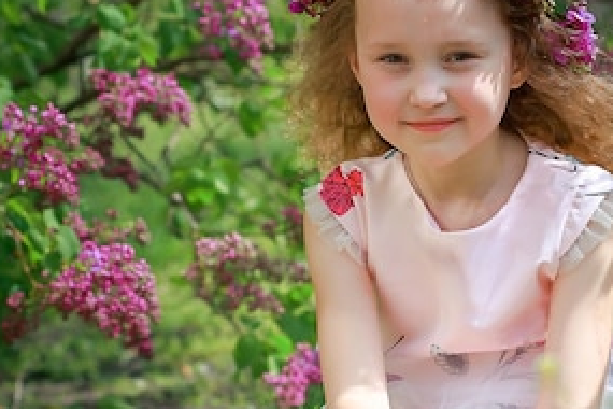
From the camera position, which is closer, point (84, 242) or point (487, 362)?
point (487, 362)

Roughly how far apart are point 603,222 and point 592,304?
128 millimetres

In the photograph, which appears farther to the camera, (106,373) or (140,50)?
(106,373)

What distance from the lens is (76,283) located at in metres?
3.49

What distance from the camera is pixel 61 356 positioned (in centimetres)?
503

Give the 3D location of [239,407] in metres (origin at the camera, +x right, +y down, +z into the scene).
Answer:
(-0.17, 0.52, 4.38)

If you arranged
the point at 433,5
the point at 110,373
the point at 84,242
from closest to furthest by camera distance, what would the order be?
the point at 433,5 → the point at 84,242 → the point at 110,373

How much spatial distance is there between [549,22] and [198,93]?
5.79ft

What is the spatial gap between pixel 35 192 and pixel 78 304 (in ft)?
0.97

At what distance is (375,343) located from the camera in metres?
2.66

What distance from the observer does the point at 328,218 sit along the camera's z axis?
2769 millimetres

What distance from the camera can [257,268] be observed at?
12.4ft

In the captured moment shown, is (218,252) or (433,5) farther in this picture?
(218,252)

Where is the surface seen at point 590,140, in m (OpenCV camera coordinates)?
(0.46, -0.10, 2.80)

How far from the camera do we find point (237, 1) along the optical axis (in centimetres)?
369

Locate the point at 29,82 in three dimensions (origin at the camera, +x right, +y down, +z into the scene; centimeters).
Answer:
(-65, -28, 406)

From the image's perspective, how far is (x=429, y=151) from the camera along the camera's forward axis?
258cm

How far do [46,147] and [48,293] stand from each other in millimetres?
303

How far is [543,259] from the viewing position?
2608mm

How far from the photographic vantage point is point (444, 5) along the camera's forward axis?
8.35 feet

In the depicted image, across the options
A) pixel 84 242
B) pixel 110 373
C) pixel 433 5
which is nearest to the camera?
pixel 433 5

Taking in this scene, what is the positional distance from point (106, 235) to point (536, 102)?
1.19 metres

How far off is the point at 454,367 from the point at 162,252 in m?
3.29
